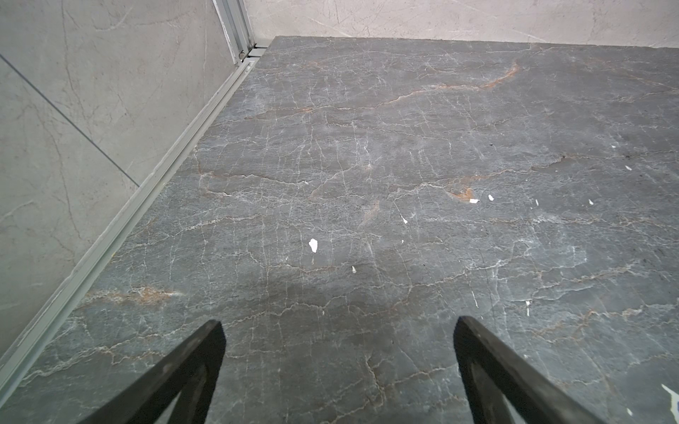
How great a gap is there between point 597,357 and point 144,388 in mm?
206

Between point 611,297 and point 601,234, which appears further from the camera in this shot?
point 601,234

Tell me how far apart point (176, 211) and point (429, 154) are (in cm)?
22.6

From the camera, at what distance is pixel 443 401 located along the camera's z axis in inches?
4.81

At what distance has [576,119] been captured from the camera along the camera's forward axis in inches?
9.23

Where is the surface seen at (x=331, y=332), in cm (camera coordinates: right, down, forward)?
(-0.5, 7.3, 14.3)

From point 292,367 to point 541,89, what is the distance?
13.75 inches

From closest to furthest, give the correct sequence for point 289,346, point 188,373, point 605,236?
point 188,373, point 289,346, point 605,236

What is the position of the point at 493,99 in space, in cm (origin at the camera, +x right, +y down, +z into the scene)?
(16.9, -10.4, 25.9)

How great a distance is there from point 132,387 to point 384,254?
5.37 inches

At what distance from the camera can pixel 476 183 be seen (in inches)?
7.77

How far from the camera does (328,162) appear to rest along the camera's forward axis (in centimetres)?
22.0

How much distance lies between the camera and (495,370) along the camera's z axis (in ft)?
0.22

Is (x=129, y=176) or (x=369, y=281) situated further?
(x=129, y=176)

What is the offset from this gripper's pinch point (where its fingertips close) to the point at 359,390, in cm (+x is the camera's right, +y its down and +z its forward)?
(1.2, 4.3, 3.2)

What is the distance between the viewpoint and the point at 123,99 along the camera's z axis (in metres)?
0.25

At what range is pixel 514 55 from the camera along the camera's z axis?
309mm

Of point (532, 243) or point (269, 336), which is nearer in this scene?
point (269, 336)

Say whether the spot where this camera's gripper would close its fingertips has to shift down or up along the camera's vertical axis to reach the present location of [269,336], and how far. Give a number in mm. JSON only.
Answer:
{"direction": "down", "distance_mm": 25}

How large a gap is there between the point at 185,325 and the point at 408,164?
0.20m

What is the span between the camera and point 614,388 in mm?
121

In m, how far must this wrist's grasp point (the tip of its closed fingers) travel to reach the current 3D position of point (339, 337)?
0.05

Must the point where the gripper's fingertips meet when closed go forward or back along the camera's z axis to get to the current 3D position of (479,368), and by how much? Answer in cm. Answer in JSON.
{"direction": "back", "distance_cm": 1.8}

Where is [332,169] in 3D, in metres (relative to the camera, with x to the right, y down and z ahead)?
(-0.006, -0.028, 0.216)

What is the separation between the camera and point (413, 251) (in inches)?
6.60

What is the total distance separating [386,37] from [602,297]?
36.4 centimetres

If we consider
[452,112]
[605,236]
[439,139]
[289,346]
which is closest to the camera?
[289,346]
